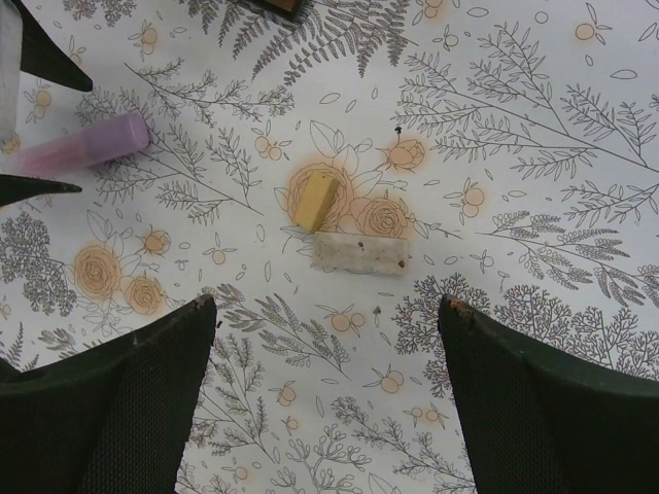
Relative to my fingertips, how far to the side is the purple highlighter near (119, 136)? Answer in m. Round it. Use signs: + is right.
-0.13
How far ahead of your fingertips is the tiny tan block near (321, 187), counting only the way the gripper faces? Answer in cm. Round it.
9
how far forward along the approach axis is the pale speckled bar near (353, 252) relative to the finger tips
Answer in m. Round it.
0.07
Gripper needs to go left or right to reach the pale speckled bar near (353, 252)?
right
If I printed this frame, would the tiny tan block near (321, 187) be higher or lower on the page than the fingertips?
higher
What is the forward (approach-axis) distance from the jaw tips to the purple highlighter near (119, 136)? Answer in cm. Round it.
13
